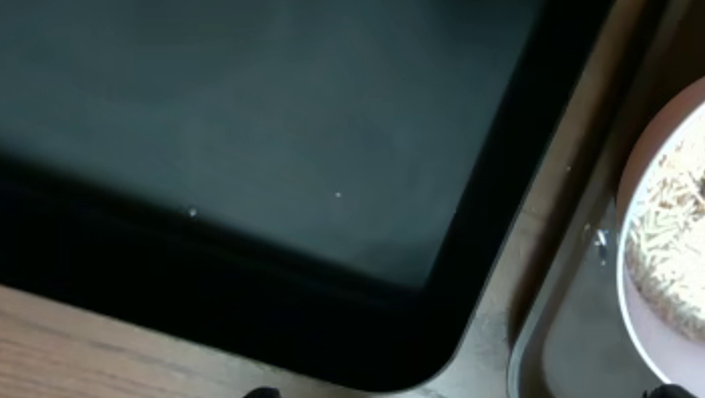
Query: 50 centimeters: is the surface at (547, 272) farther than that from the camera?
Result: nope
Query: How far is the surface at (133, 378) to the surface at (21, 103)?
Result: About 10.9 centimeters apart.
Query: Camera-wise, the surface at (673, 69) or the surface at (133, 169), which is closer?
Result: The surface at (673, 69) is nearer.
Query: Checking: how far is the surface at (21, 103) from my camera right now?
Result: About 23.1 centimeters from the camera.
Query: does the surface at (454, 200) sit further than 10 centimeters away from the lens
Result: yep
Query: What's the range from the camera to the surface at (410, 193)?
Result: Close to 22.6 centimeters.
